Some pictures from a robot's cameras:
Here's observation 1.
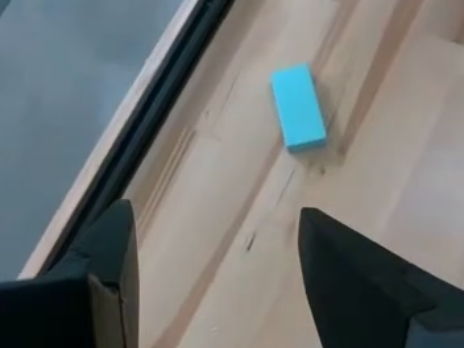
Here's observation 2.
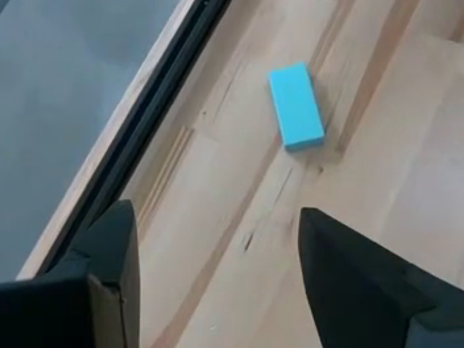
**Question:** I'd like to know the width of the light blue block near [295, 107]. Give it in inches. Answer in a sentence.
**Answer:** I'd say 1.2 inches.

